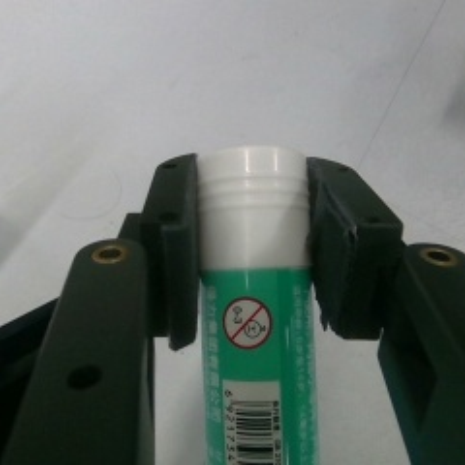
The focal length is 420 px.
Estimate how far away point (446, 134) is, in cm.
23.6
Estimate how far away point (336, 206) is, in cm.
8.6
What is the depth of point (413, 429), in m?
0.070
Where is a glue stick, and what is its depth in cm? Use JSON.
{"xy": [252, 188], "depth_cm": 8.7}
